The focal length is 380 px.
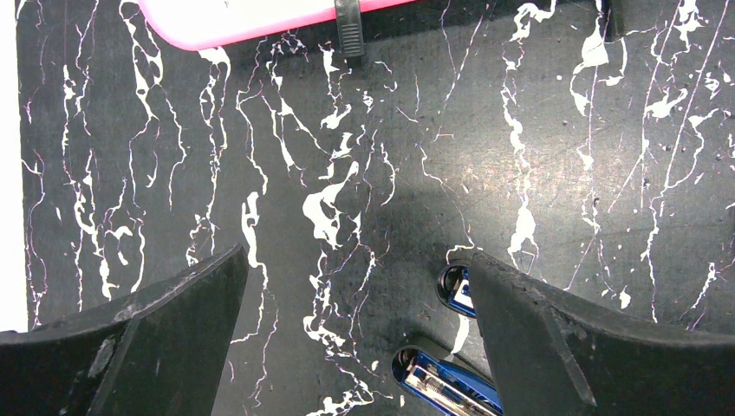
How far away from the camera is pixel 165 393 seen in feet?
0.294

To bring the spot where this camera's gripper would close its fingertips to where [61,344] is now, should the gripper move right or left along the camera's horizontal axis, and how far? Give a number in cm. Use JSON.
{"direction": "left", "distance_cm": 4.5}

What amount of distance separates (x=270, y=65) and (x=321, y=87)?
0.040m

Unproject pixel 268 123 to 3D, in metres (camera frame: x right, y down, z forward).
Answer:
(-0.063, -0.060, 0.255)

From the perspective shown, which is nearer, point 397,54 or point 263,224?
point 397,54

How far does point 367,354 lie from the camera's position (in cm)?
24.7

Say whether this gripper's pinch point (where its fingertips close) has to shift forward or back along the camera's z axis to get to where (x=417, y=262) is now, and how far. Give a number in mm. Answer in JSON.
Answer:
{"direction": "forward", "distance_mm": 88}

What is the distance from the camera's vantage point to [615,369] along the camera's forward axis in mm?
63

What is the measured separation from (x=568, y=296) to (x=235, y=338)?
9.18 inches

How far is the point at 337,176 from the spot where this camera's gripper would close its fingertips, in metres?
0.106

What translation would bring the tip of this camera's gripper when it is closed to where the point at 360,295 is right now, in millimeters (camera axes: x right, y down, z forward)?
(2, 38, 97)

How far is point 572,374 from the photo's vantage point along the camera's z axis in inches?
2.98

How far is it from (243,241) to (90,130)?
6.05 inches

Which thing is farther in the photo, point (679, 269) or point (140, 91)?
point (140, 91)

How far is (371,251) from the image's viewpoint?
0.244 m

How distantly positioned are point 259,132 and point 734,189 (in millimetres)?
280

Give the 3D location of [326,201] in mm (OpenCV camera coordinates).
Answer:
(-23, -7, 249)

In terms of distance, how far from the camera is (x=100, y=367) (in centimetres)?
6.7

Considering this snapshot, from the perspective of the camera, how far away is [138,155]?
27.8 cm

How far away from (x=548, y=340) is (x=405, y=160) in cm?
16.4

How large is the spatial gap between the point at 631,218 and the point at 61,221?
15.81 inches

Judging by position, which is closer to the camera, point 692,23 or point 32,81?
point 692,23

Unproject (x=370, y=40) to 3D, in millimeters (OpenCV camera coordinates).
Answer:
(6, -110, 239)

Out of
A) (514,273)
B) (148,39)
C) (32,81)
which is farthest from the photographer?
(32,81)

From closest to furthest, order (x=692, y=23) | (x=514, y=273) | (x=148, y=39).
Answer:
(x=514, y=273)
(x=692, y=23)
(x=148, y=39)

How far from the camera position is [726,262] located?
202 mm

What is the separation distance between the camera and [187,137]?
10.58 inches
